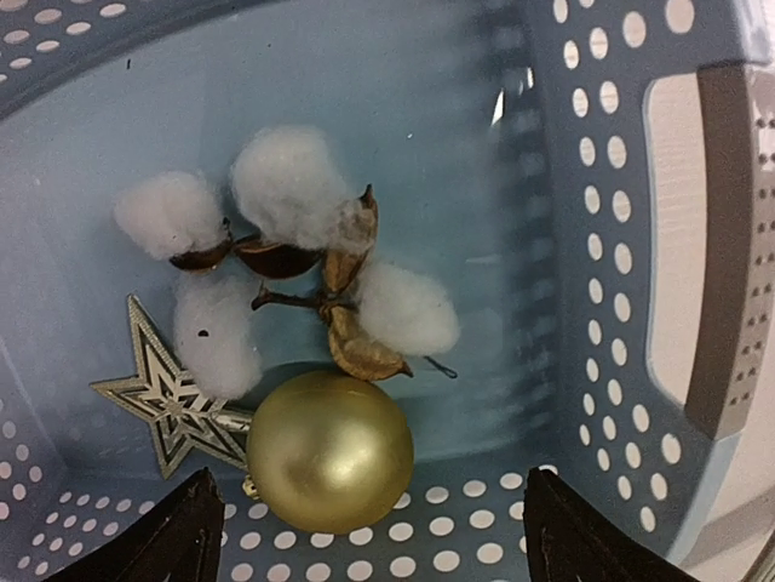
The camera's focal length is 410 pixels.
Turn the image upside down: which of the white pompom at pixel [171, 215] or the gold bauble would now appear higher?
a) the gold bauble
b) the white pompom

a

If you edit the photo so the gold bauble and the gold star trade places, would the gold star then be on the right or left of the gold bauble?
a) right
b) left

a

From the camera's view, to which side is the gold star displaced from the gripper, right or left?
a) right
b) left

b

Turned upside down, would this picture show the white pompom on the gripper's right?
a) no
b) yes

b

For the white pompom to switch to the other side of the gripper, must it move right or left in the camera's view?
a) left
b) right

b

